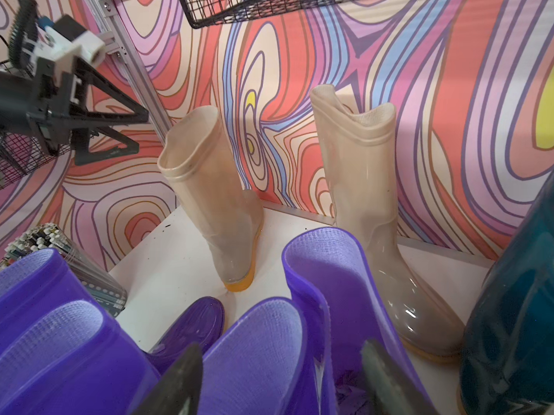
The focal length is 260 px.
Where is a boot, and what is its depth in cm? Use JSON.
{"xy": [356, 137], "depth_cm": 25.5}
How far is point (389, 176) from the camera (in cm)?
27.7
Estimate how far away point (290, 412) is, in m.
0.104
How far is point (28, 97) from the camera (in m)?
0.262
